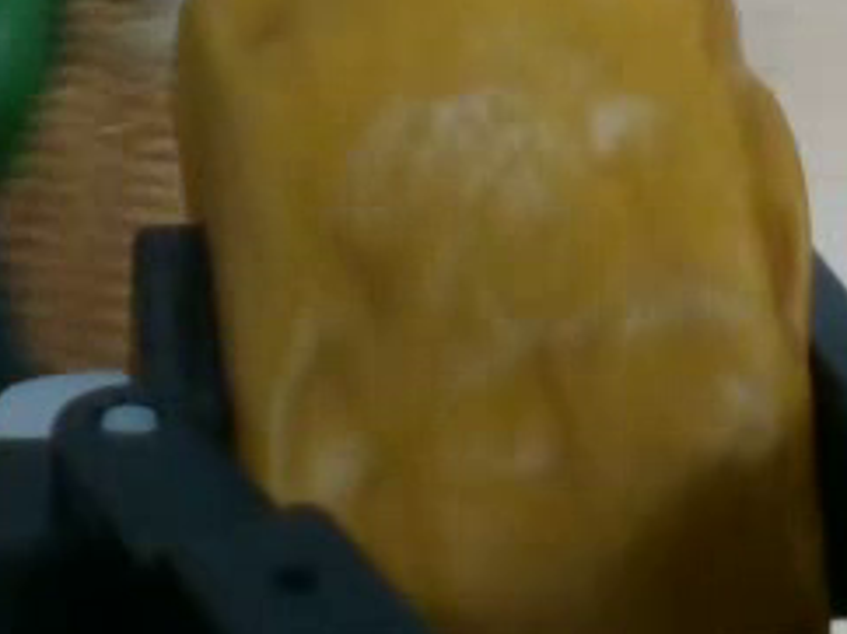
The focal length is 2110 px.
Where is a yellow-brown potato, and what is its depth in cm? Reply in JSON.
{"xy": [502, 250], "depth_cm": 15.4}
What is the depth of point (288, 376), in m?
0.154
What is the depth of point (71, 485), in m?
0.142
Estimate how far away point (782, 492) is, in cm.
15.1
